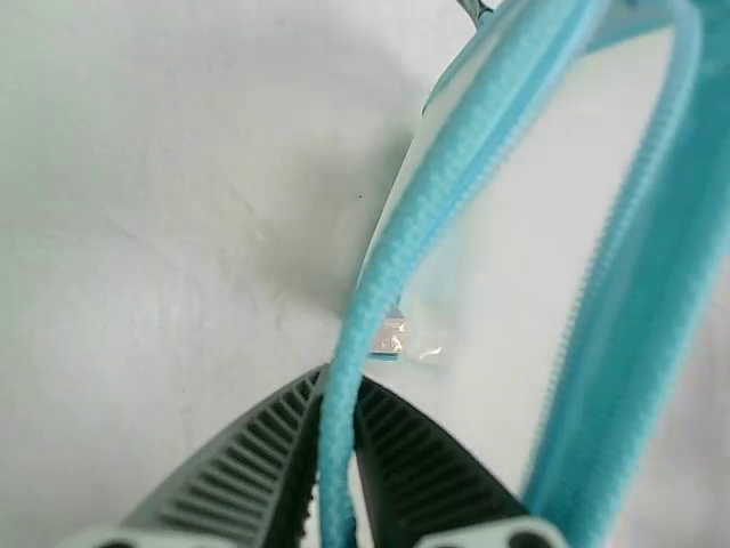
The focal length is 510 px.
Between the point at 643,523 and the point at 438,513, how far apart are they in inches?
10.24

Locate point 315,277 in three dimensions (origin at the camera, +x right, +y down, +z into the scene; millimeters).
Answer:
(-26, 1, 276)

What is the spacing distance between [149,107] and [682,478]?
347 millimetres

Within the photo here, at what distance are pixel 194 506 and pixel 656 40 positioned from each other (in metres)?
0.299

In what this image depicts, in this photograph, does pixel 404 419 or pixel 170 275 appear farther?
pixel 170 275

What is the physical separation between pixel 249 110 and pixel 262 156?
2.5 centimetres

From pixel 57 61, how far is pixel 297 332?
0.630 ft

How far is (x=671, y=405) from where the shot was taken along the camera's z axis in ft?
0.905

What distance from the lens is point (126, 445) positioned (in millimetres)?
289

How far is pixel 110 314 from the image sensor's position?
0.929 feet

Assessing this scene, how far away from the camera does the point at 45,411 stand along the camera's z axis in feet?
0.949

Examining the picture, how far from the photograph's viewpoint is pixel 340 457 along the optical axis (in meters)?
0.101

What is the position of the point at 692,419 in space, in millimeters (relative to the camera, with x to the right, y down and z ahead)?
(175, 76, 275)

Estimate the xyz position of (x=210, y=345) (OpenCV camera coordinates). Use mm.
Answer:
(-84, 37, 282)

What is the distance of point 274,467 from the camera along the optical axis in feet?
0.310

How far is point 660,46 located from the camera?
0.263 m

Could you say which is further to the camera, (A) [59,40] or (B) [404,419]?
(A) [59,40]

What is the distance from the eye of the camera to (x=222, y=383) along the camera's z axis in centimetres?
28.3

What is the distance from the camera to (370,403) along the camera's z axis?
0.370 ft

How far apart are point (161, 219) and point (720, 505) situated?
0.340m
